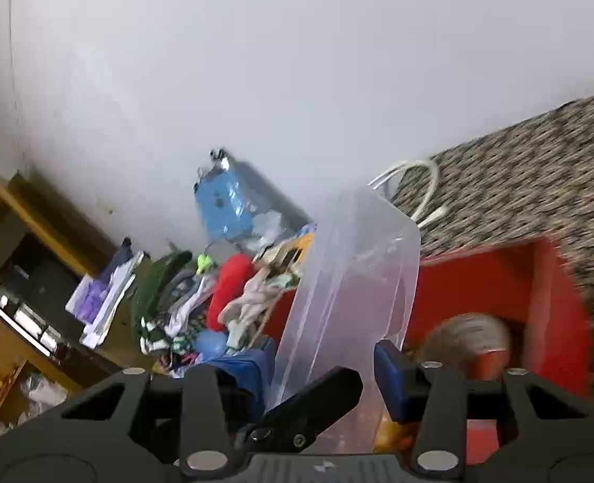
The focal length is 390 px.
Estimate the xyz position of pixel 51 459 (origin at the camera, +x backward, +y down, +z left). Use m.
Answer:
(-0.049, 0.036, 0.042)

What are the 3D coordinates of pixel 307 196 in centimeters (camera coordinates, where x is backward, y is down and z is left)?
(-97.2, -11.0, -2.6)

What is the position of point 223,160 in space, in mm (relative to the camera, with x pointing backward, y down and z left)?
(-963, -204, 185)

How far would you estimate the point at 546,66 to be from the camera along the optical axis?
44.3 centimetres

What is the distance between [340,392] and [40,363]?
9.001 ft

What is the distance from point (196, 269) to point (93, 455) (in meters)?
0.934

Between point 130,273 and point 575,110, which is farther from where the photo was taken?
point 130,273

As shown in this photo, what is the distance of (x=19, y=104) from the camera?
1.365m

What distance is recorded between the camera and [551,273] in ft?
0.610

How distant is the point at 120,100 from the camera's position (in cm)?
101.3

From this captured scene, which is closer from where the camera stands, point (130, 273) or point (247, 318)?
point (247, 318)

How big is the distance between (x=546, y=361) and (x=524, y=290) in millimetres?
94

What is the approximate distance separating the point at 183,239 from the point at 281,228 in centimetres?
68.3

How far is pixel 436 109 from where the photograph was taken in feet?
2.002

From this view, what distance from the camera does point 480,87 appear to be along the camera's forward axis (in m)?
0.533

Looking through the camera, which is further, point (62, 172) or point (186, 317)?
point (62, 172)

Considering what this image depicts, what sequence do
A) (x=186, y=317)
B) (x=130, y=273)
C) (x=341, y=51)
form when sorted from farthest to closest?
(x=130, y=273)
(x=186, y=317)
(x=341, y=51)

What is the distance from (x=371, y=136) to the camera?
729mm

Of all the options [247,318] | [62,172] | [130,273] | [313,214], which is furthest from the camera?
[62,172]

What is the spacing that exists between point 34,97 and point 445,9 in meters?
1.521

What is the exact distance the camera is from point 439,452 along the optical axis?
0.182ft

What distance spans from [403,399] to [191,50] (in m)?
0.857

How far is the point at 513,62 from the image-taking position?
18.53 inches
